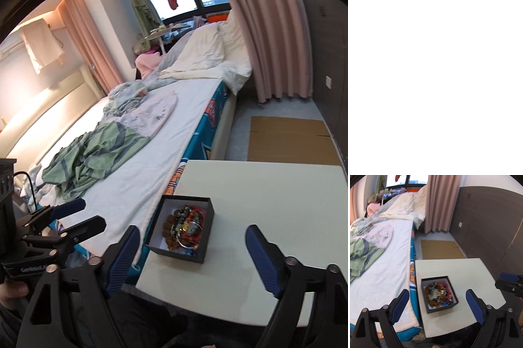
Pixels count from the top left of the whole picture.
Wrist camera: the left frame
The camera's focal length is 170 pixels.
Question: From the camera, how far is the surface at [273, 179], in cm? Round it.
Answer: I'd estimate 34 cm.

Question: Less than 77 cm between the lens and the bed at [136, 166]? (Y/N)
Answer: Y

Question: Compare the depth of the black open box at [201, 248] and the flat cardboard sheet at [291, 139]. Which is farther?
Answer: The flat cardboard sheet is further.

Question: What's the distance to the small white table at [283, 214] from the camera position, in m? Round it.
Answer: I'd estimate 0.27 m.

